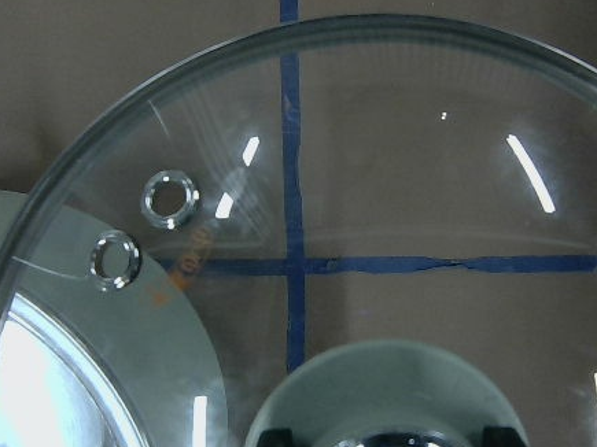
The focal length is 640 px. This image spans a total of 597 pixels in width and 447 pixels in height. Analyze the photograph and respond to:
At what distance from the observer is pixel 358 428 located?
0.140 meters

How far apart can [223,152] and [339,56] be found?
81mm

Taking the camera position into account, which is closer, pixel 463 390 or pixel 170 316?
pixel 463 390

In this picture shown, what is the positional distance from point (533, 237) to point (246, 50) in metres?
0.225

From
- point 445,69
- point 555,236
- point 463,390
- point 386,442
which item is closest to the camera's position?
point 386,442

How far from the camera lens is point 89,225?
241 mm

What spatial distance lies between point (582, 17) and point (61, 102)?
0.942 ft

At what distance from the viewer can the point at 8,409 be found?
34.2 centimetres

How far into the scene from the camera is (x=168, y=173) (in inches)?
13.52

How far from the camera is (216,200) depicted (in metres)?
0.356

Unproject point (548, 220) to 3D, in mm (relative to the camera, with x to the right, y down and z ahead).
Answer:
(140, -2, 351)

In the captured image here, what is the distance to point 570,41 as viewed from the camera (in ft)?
1.109

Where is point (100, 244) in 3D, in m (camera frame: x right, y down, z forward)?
(-0.075, 0.008, 0.250)

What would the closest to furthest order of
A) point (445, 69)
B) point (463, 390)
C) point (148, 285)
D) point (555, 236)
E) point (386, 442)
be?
point (386, 442), point (463, 390), point (148, 285), point (445, 69), point (555, 236)

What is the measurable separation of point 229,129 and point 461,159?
0.128 m

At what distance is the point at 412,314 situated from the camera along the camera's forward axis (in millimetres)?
363

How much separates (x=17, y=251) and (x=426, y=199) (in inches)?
8.71

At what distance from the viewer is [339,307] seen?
366 mm

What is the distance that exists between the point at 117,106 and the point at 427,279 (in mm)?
217

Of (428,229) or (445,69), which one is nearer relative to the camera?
(445,69)

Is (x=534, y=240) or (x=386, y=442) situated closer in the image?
(x=386, y=442)

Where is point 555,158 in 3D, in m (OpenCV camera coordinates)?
(0.139, -0.036, 0.340)

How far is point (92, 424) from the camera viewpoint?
13.46 inches
